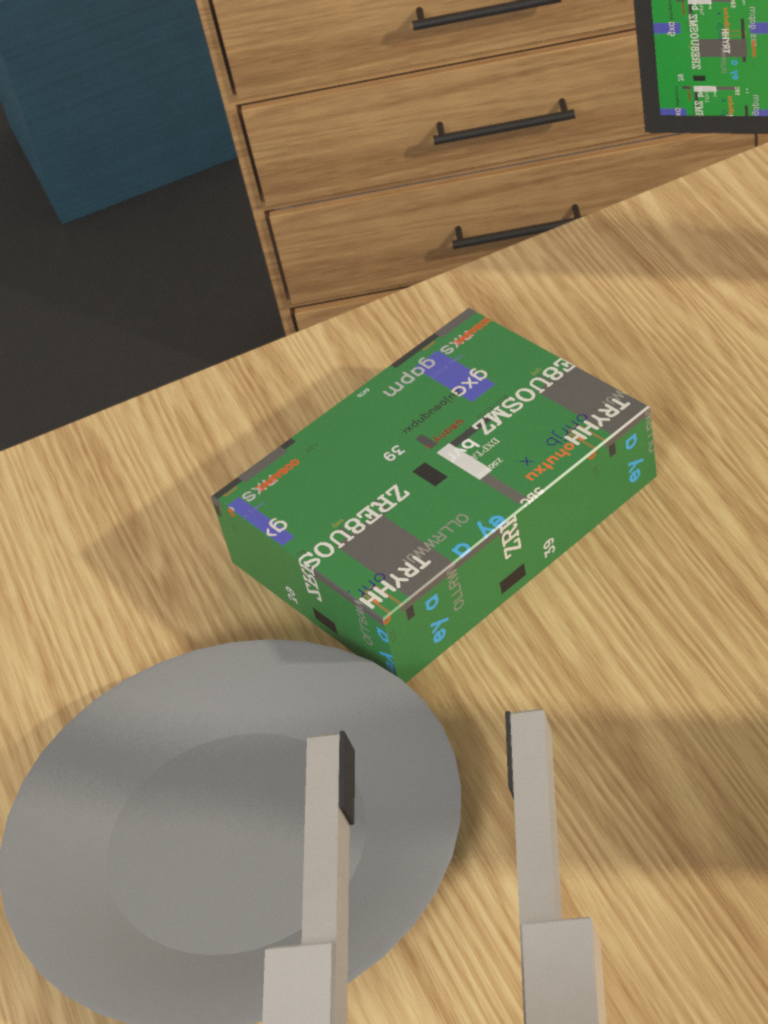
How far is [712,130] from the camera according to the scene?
3.228ft

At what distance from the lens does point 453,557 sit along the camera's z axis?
34.89 inches

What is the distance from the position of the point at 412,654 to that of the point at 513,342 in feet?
0.612

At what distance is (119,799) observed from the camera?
0.876m

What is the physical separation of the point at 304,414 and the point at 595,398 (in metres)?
0.181

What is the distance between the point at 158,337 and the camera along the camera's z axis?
2.615m

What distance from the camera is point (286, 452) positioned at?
0.957 metres

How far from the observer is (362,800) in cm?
85.4

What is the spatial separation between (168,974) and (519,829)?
10.51 inches

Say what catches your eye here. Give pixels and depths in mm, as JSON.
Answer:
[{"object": "plate", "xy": [212, 828], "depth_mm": 857}]

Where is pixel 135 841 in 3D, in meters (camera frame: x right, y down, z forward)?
(-0.111, 0.148, 0.859)

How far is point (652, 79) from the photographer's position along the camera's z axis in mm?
972

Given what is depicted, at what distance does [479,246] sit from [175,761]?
1.505m

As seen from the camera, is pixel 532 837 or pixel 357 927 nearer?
pixel 532 837

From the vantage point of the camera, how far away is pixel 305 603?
0.931m

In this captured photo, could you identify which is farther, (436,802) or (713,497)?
(713,497)

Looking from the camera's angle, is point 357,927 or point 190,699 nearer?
point 357,927

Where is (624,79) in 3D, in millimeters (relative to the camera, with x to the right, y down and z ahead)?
(271, -488, 2166)
